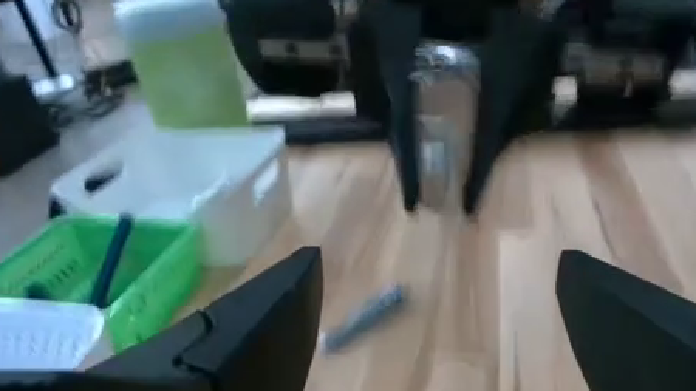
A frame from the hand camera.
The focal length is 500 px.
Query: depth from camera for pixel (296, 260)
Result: ~10.0 cm.
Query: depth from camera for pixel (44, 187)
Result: ~298.3 cm.
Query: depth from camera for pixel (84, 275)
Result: ~49.3 cm.
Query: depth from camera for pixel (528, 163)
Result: ~54.1 cm.
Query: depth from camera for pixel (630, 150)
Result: ~52.4 cm.
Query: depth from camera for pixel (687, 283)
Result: ~34.6 cm.
